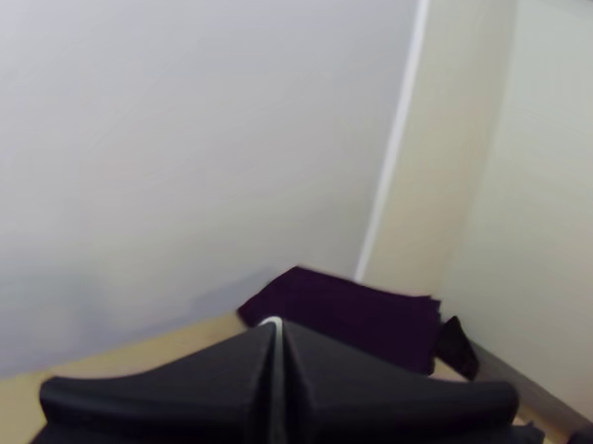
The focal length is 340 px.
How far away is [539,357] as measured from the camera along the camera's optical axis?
1.401 metres

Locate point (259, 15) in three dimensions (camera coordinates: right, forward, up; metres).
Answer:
(-0.057, 0.505, 0.355)

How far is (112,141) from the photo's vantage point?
1.444 feet

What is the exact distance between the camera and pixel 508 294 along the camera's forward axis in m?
1.536

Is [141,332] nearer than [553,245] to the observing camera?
Yes

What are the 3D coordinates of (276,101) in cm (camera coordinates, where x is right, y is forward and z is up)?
(-3.5, 60.9, 22.6)

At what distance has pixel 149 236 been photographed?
54.3cm

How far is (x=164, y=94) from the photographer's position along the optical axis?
1.526ft

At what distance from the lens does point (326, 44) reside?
62.6 centimetres

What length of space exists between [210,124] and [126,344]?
44.4 centimetres

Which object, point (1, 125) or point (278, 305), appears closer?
point (1, 125)

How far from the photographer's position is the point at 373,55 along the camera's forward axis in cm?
72.9

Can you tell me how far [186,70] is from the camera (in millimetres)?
472

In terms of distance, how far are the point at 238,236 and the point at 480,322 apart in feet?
5.350

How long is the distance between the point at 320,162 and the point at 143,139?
1.306 feet

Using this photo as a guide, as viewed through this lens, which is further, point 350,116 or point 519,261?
point 519,261

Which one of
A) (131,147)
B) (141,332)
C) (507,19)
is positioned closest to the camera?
(131,147)

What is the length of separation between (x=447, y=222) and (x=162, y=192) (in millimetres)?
1228

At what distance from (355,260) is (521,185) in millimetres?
1058

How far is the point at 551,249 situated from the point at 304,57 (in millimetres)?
1497

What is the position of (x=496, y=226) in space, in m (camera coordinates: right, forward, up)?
(1.030, 1.544, -0.011)

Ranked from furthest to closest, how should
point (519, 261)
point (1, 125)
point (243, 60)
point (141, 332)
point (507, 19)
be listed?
point (519, 261)
point (507, 19)
point (141, 332)
point (243, 60)
point (1, 125)

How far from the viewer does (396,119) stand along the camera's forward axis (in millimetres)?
883
